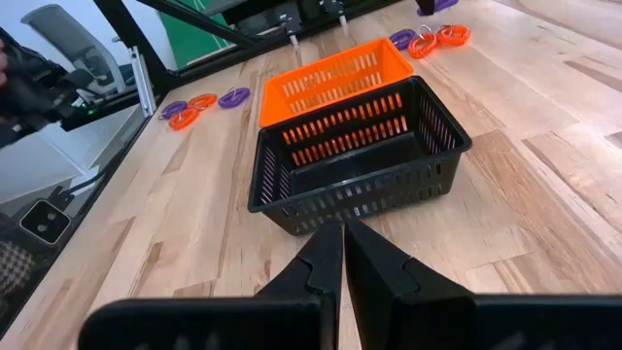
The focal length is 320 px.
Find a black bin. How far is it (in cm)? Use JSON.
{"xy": [360, 158], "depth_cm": 30.3}
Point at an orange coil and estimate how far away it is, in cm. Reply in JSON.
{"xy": [422, 47], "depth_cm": 44.1}
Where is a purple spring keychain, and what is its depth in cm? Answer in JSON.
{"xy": [231, 100], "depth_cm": 52.5}
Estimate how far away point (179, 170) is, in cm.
41.2
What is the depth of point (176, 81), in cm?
67.5
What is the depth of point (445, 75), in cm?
36.4
